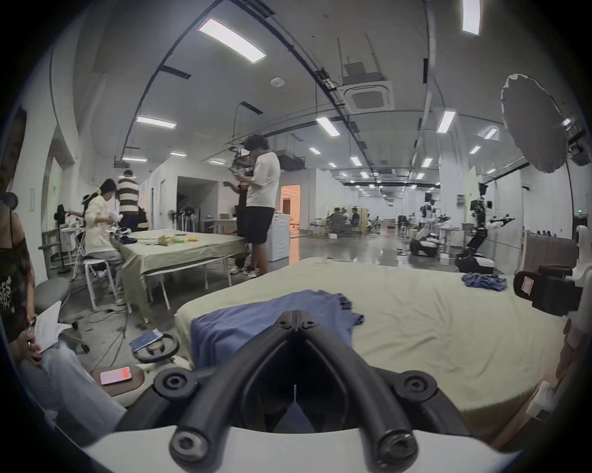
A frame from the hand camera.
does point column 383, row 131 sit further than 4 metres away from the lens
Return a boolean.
true
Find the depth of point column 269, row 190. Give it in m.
around 1.69 metres
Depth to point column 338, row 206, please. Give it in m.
around 8.07 metres
